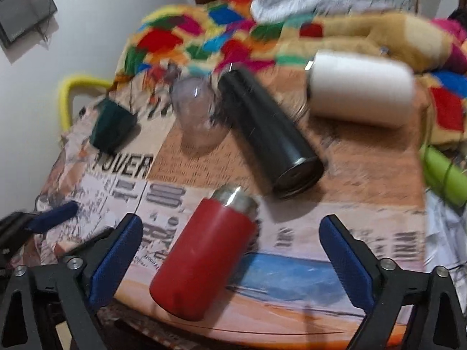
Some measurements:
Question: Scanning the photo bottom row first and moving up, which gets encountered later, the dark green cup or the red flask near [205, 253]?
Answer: the dark green cup

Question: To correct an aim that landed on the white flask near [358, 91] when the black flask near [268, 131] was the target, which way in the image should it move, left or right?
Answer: left

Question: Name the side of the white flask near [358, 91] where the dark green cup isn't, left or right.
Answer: right

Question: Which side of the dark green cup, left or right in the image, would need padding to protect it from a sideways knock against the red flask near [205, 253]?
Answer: right

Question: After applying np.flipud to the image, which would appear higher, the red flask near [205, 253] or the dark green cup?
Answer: the red flask

